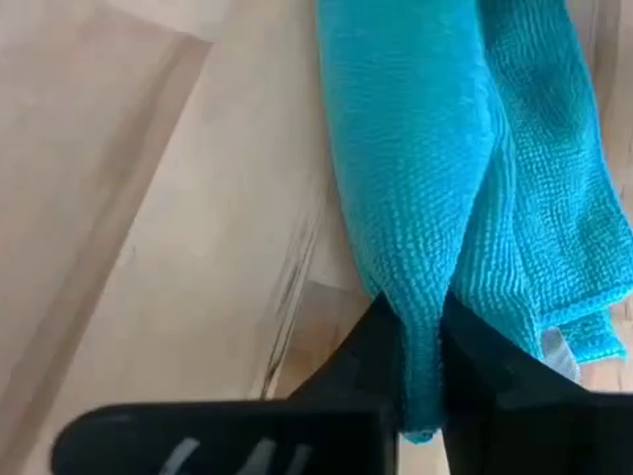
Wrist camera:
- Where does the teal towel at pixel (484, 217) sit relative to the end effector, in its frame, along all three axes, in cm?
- Right: 1.7 centimeters, then up: 2.4 centimeters, then forward: 0.5 centimeters
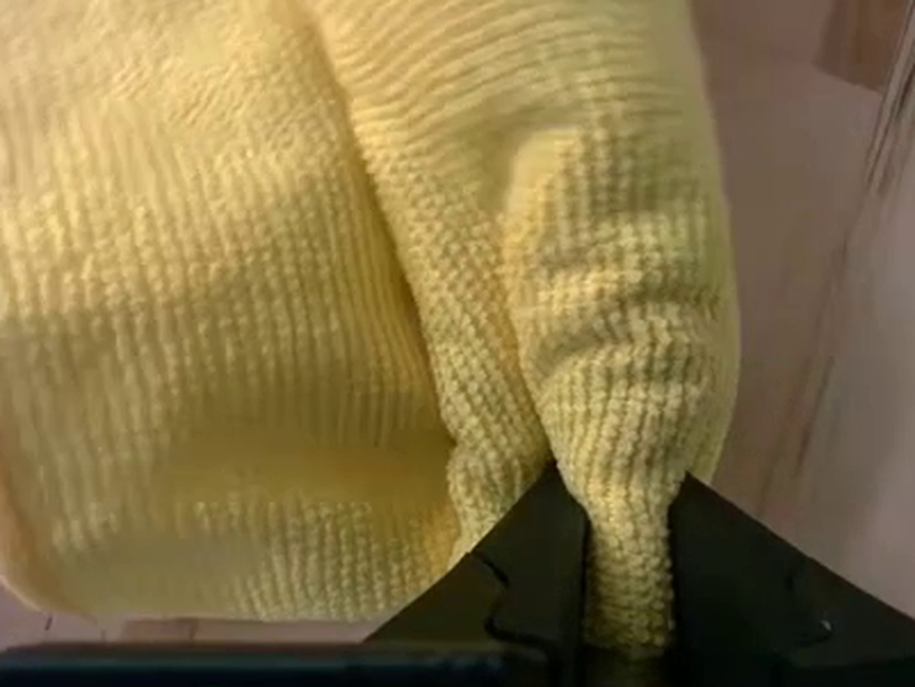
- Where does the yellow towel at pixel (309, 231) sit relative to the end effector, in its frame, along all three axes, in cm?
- Left: 4.0 centimeters, then up: 4.1 centimeters, then back: 0.8 centimeters
